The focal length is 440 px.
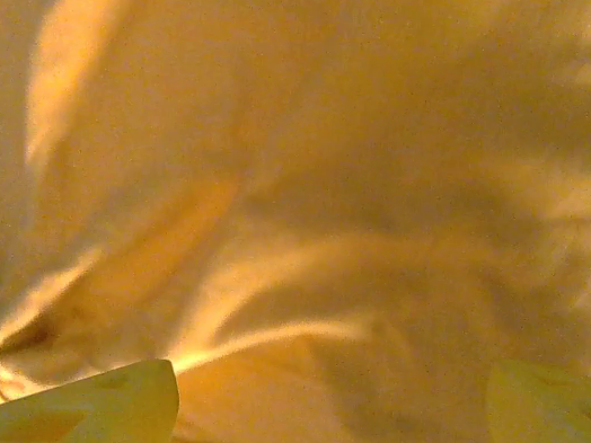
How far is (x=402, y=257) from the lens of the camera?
153mm

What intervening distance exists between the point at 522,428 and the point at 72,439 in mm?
72

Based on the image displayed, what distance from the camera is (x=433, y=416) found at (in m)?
0.158

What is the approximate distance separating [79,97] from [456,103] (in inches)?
6.83

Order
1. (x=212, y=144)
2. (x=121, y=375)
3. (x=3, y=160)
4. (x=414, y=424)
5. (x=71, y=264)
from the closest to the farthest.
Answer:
(x=121, y=375) → (x=414, y=424) → (x=212, y=144) → (x=71, y=264) → (x=3, y=160)

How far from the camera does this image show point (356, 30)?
152 millimetres

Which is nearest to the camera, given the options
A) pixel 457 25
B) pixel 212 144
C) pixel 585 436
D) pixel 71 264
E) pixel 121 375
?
pixel 585 436

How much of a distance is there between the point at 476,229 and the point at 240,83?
0.103 metres

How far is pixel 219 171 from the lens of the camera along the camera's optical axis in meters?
0.182

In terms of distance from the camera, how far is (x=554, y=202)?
13.2 centimetres

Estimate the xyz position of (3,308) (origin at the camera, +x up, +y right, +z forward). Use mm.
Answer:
(-44, -148, 232)

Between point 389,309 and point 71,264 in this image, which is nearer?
point 389,309

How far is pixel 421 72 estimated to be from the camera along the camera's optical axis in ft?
0.474

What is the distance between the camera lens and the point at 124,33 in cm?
20.0

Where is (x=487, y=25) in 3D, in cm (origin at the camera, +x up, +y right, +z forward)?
(6.2, 6.1, 13.5)

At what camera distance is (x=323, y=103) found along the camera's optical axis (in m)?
0.159

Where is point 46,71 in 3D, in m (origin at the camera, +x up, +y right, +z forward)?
(0.072, -0.120, 0.219)

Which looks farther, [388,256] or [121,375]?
[388,256]

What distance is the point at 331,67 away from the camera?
157mm

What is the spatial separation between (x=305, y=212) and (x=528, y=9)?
98 mm

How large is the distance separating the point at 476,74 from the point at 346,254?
0.074m

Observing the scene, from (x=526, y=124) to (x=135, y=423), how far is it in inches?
5.15

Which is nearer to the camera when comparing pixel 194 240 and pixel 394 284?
pixel 394 284
